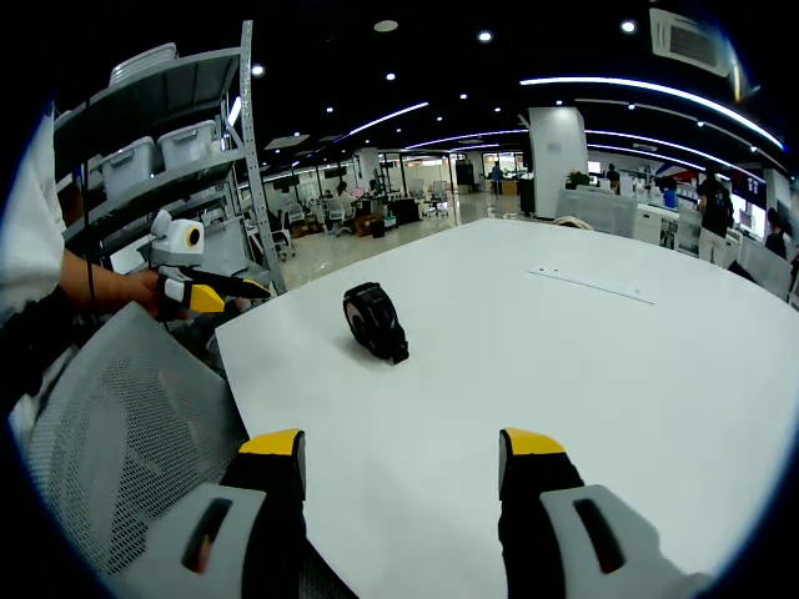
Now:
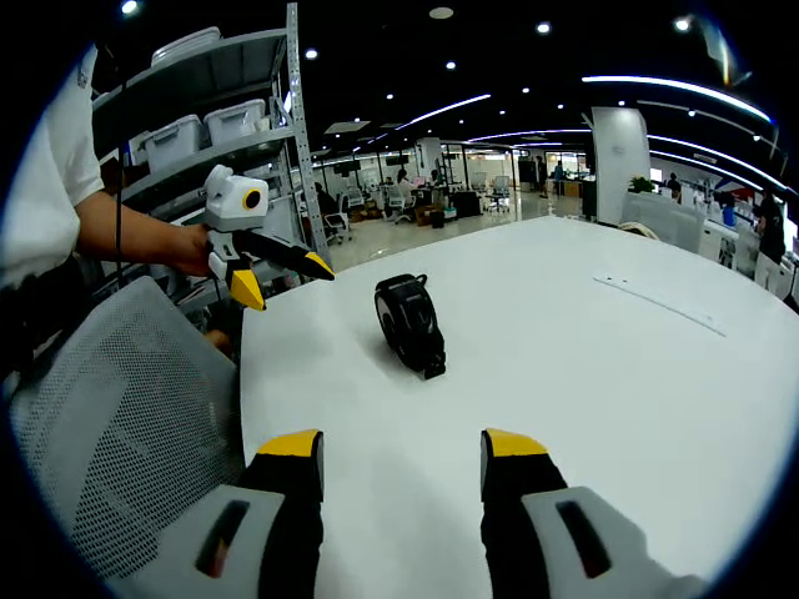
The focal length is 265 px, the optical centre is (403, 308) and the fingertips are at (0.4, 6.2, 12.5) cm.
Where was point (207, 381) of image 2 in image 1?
[200, 394]
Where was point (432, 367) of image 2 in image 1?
[398, 354]
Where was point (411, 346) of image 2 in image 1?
[380, 339]
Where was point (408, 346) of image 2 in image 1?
[378, 339]
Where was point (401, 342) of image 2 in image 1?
[371, 337]
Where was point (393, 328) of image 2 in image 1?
[363, 327]
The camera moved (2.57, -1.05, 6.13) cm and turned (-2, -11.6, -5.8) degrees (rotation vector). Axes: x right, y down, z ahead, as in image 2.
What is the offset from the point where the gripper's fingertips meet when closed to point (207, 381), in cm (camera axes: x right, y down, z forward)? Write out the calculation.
Same point in image 1: (200, 394)
Lens distortion: large, but it has little effect on this depth
With the camera's turn undone = (200, 394) rotated by (2, 11.6, 5.8) degrees = (270, 359)
Parallax in x = 270 - 207 = 63 px
Pixels from centre = 270 - 403 = -133 px
Depth = (focal length * move right - pixels from centre * move ahead) / parallax = (265 * 2.57 - (-133) * 6.13) / 63 = (681.05 - (-815.29)) / 63 = 1496.34 / 63 = 23.8 cm
Right of the camera: about -22.8 cm
Down from the camera: about 8.5 cm
Offset = (right, down, depth) - fingertips = (-22.8, 8.5, 23.8) - (0.4, 6.2, 12.5) = (-23.2, 2.3, 11.3) cm
Would closing now pinch that exact spot? no
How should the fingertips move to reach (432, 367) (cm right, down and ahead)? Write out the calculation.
Same point in image 1: (398, 354)
Lens distortion: small
With the camera's turn undone = (398, 354) rotated by (2, 11.6, 5.8) degrees = (448, 347)
Parallax in y = 347 - 367 = -20 px
Pixels from centre = 347 - 308 = 39 px
Depth = (focal length * move down - pixels from centre * move ahead) / parallax = (265 * (-1.05) - 39 * 6.13) / (-20) = (-278.25 - 239.07) / (-20) = -517.32 / (-20) = 25.9 cm
Right of the camera = (x - centre x) * depth / focal length = (432 - 403) * 25.9 / 265 = 2.8 cm
Down from the camera = (y - centre y) * depth / focal length = (367 - 308) * 25.9 / 265 = 5.8 cm
Offset = (right, down, depth) - fingertips = (2.8, 5.8, 25.9) - (0.4, 6.2, 12.5) = (2.4, -0.4, 13.4) cm
Would closing now pinch that exact spot? no
